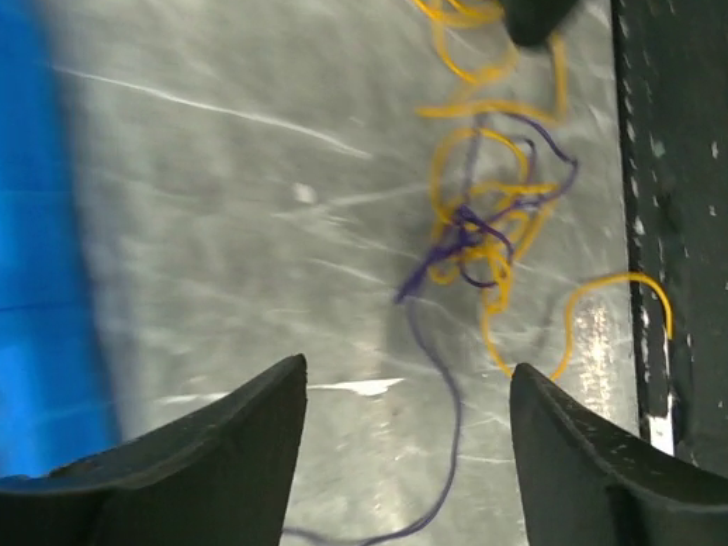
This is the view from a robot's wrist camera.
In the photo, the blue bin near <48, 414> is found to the left of the gripper.
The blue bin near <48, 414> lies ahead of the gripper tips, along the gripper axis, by 0.6 in.
